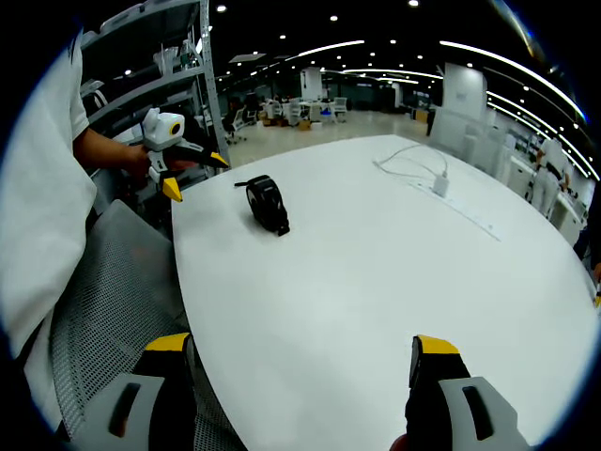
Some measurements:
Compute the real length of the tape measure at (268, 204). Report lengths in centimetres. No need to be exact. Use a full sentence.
Judging from the image, the tape measure at (268, 204) is about 12 cm long.
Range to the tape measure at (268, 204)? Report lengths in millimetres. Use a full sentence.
From the viewpoint of this photo, the tape measure at (268, 204) is 321 mm away.
